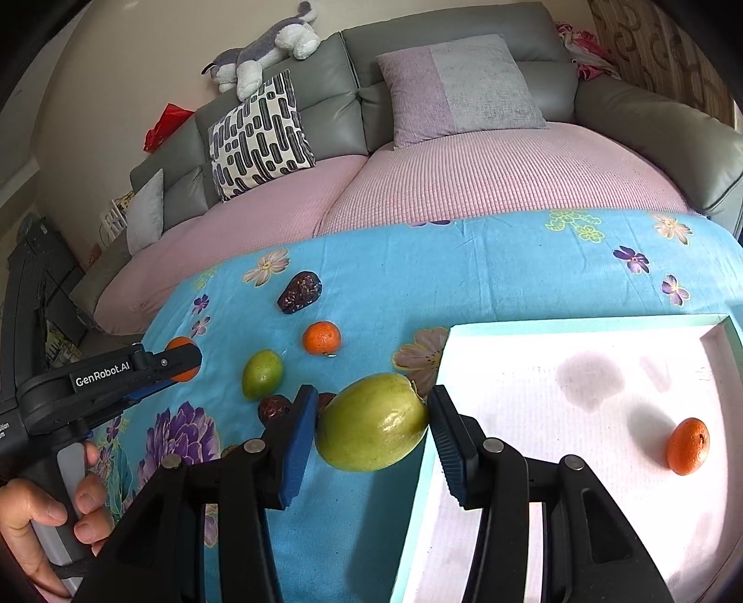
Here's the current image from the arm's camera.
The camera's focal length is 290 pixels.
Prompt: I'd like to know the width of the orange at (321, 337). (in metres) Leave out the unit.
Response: 0.035

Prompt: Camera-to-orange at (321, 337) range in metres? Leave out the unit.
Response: 0.251

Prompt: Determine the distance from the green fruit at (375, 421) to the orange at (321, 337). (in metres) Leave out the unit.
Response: 0.160

